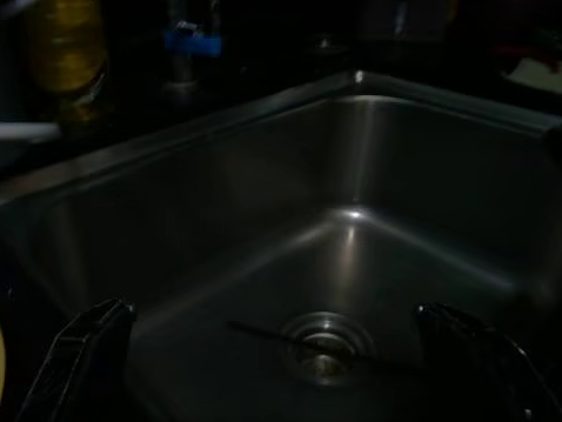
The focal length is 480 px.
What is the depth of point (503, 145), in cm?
55.4
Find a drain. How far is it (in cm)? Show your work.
Pixel: (335, 352)
Opposite edges: (281, 348), (374, 348)
Span in pixels = 374 − 281 = 93 px
True span ≈ 10.7 cm
Depth = focal length × true span / span in pixels = 480 × 10.7 / 93 = 55.2 cm
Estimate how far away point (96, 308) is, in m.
0.10
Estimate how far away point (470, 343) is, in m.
0.09
